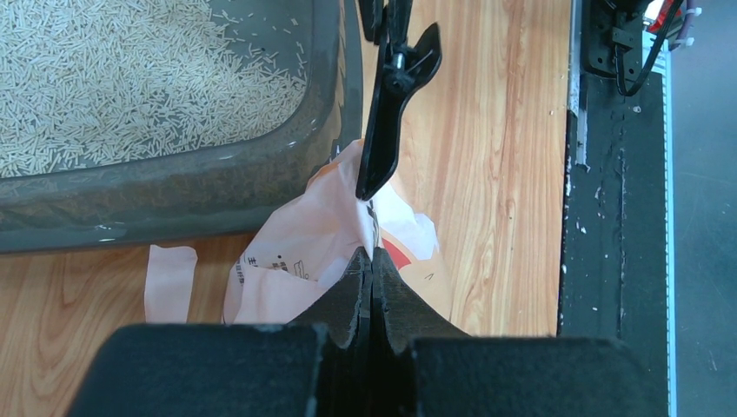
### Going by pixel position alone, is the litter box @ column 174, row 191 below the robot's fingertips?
no

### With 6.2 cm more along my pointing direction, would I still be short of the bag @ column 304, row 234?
no

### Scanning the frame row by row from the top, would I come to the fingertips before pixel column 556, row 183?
no

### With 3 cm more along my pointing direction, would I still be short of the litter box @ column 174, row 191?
yes

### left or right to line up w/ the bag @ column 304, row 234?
left

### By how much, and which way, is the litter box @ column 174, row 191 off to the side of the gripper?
left by 0.096 m

